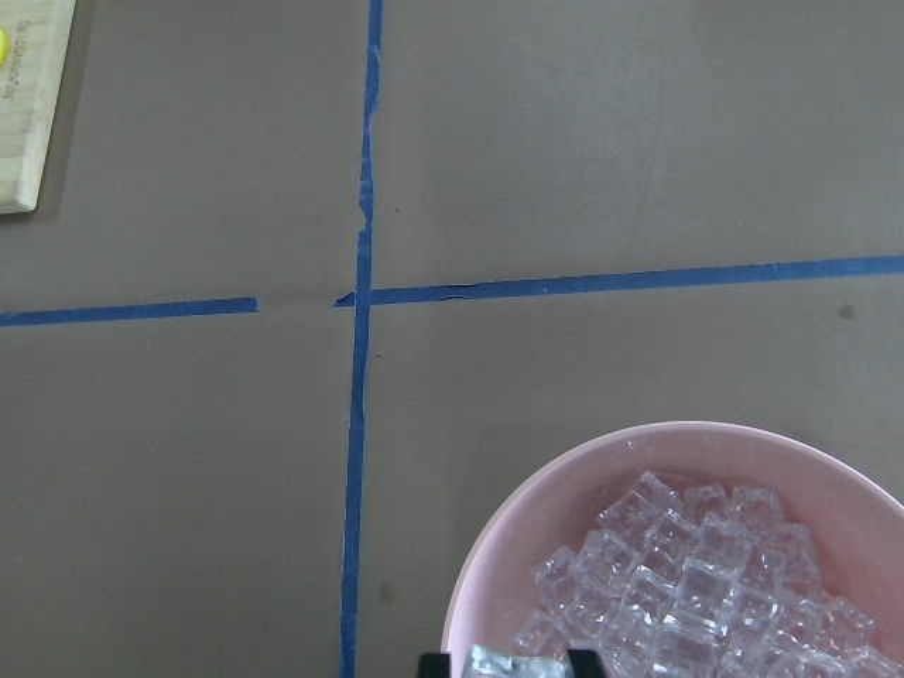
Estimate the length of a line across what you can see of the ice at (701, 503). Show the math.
Real size ≈ 1.9 cm
Edge pixels: (686, 506), (728, 500)
Size in pixels = sqrt((728 - 686)^2 + (506 - 500)^2) = 42 px
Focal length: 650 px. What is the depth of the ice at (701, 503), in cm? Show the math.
Distance from the camera = focal length * real size / size in pixels = 650 * 1.9 / 42 = 29.4 cm
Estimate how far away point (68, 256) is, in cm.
46.8
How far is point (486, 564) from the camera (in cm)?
28.0
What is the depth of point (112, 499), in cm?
41.5
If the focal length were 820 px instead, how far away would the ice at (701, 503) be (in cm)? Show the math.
Distance from the camera = focal length * real size / size in pixels = 820 * 1.9 / 42 = 37.1 cm
